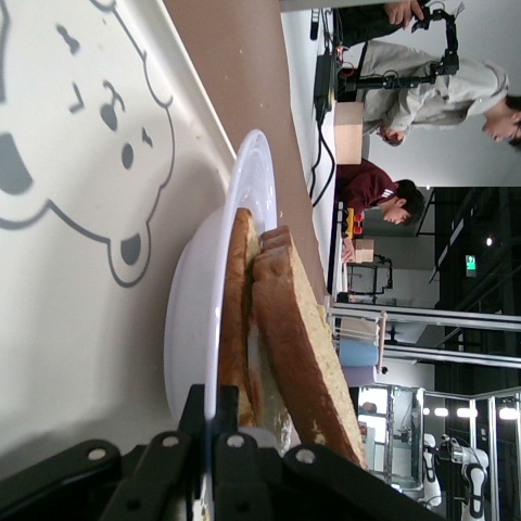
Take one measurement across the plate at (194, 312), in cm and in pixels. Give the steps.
True span ≈ 14.3 cm
Edges: (171, 414), (263, 133)
Span in pixels = √((263 − 171)² + (414 − 133)²) = 296 px
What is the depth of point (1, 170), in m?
0.115
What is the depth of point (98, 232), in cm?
15.9
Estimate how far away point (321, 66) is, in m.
0.881
